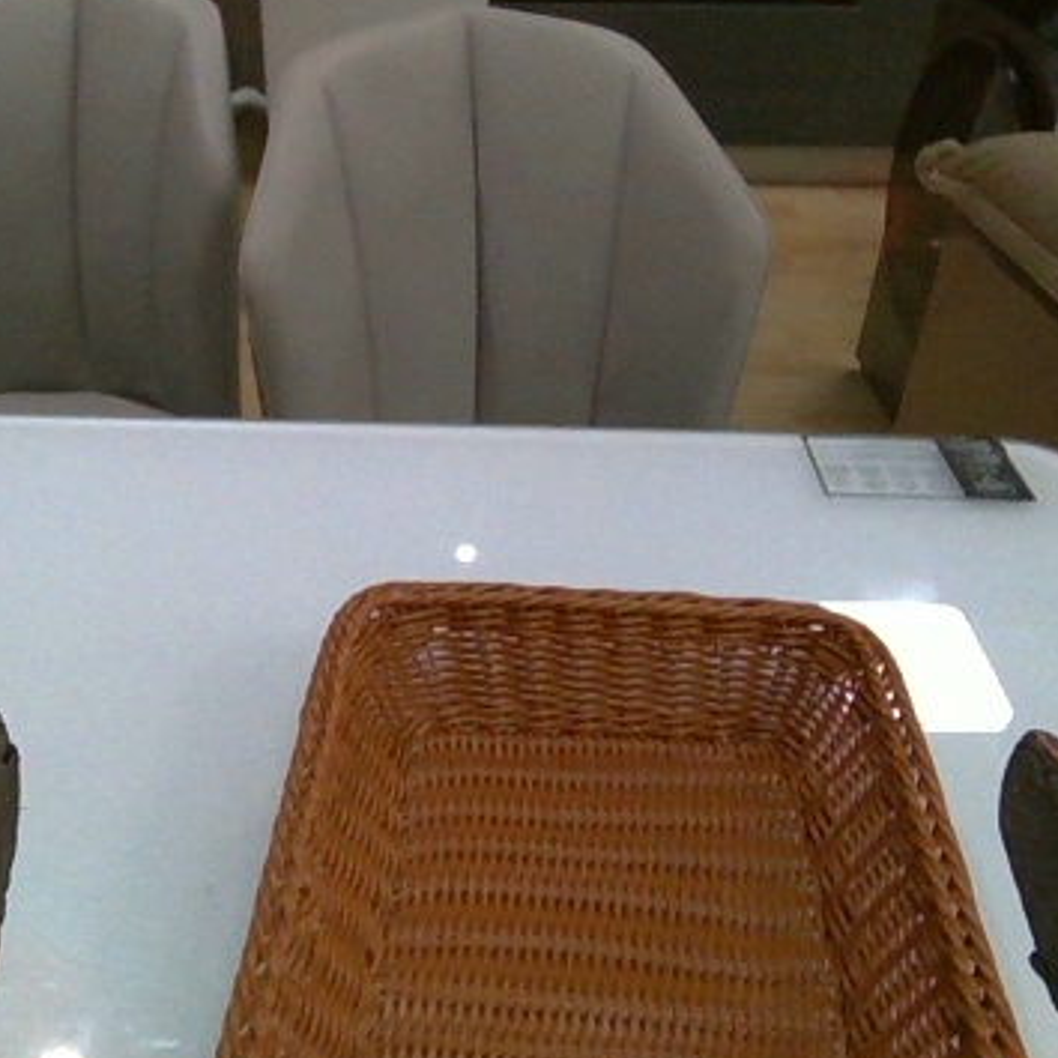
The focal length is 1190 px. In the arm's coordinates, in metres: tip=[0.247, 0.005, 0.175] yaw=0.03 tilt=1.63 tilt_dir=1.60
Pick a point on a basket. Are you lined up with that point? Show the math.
Basket: pixel (309, 901)
Going straight down, the gripper lands: below the picture
Gap right in the picture ≈ -0.050 m
Gap up in the picture ≈ 0.239 m
Picture right, in the arm's axes = (cos(yaw), sin(yaw)) = (cos(0.03), sin(0.03)) = (1.000, 0.030)
Picture up, in the arm's axes = (-sin(yaw), cos(yaw)) = (-0.030, 1.000)
Move = gap right × picture right + gap up × picture up = -0.050 × (1.000, 0.030) + 0.239 × (-0.030, 1.000) = (-0.057, 0.237) m
Goal = tip + move = (0.247, 0.005) + (-0.057, 0.237) = (0.190, 0.242) m
Length of the move = √((-0.057)² + 0.237²) = 0.244 m
Lined up (within 0.02 m)? 0.244 ≥ 0.02, so no
